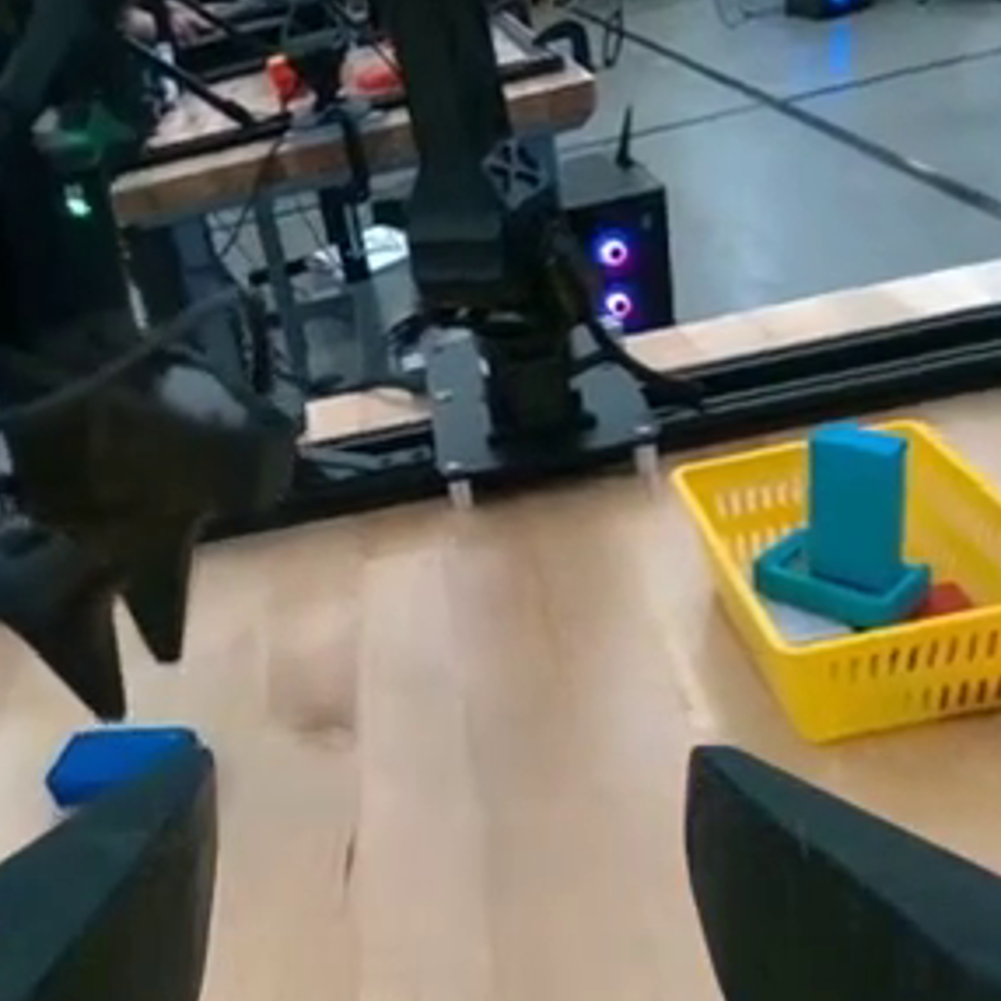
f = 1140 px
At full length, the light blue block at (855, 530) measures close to 6.5 centimeters.
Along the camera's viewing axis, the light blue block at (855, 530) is 45.0 centimeters out.
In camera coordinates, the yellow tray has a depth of 40.7 centimeters.
